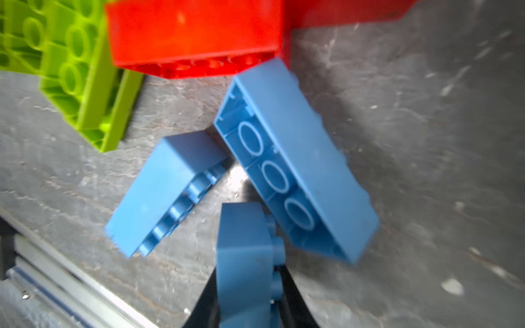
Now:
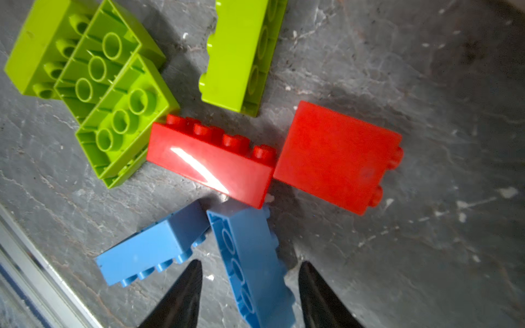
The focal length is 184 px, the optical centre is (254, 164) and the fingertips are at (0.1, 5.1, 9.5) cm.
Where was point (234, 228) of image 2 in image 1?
[252, 94]
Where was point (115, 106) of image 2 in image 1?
[67, 31]
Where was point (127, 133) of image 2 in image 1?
[91, 57]
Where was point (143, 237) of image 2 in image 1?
[144, 176]
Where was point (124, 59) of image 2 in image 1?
out of view
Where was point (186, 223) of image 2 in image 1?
[192, 144]
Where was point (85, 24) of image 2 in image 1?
out of view
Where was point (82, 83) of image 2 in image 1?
[31, 26]
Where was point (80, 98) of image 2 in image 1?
[34, 46]
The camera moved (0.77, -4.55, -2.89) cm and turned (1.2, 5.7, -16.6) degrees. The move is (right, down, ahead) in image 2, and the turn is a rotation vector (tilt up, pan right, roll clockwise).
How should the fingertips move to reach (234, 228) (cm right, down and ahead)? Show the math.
In image 1: (252, 94)
Lens distortion: small
Corrected for the turn = (252, 94) rotated by (-1.2, -5.7, 16.6) degrees = (253, 98)
Shift in y = 98 - 228 = -130 px
Pixels from centre = 98 - 164 = -66 px
Depth = (focal length · move down - pixels from centre · move ahead) / shift = (184 · (-4.55) - (-66) · (-2.89)) / (-130) = (-837.2 - 190.74) / (-130) = -1027.94 / (-130) = 7.9 cm
Right of the camera ≈ -0.9 cm
Down from the camera ≈ 2.6 cm
Offset = (right, down, depth) - fingertips = (-0.9, 2.6, 7.9) - (0.1, 5.1, 9.5) = (-1.0, -2.5, -1.6) cm
Would closing now pinch that exact spot? no
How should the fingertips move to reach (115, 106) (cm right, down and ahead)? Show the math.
In image 1: (67, 31)
Lens distortion: small
Corrected for the turn = (67, 31) rotated by (-1.2, -5.7, 16.6) degrees = (82, -31)
Shift in y = -31 - 106 = -137 px
Pixels from centre = -31 - 164 = -195 px
Depth = (focal length · move down - pixels from centre · move ahead) / shift = (184 · (-4.55) - (-195) · (-2.89)) / (-137) = (-837.2 - 563.55) / (-137) = -1400.75 / (-137) = 10.2 cm
Right of the camera ≈ -7.7 cm
Down from the camera ≈ -3.0 cm
Offset = (right, down, depth) - fingertips = (-7.7, -3.0, 10.2) - (0.1, 5.1, 9.5) = (-7.8, -8.1, 0.7) cm
Would closing now pinch that exact spot? no
